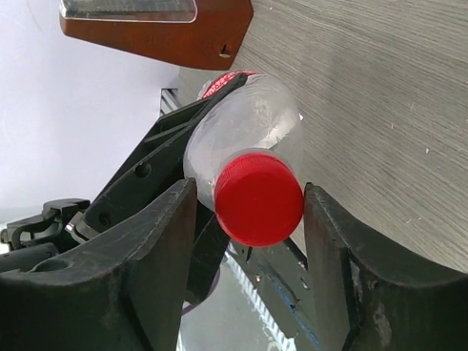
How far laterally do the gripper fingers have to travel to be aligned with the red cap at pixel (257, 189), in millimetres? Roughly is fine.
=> 4 mm right.
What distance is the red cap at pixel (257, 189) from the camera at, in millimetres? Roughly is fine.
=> About 137 mm.
